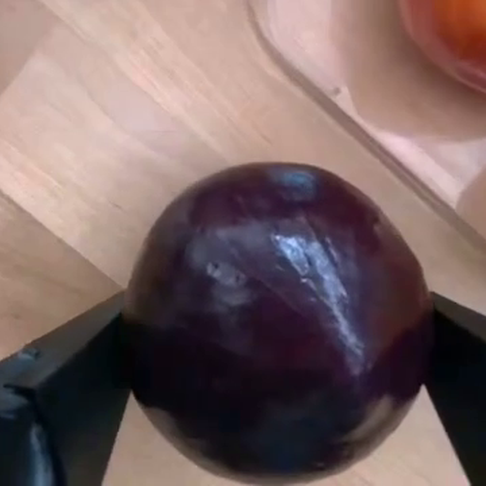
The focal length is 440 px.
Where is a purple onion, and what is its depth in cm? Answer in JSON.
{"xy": [277, 317], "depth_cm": 7.5}
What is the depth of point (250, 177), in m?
0.084
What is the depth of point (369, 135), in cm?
12.4
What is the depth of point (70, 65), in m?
0.121
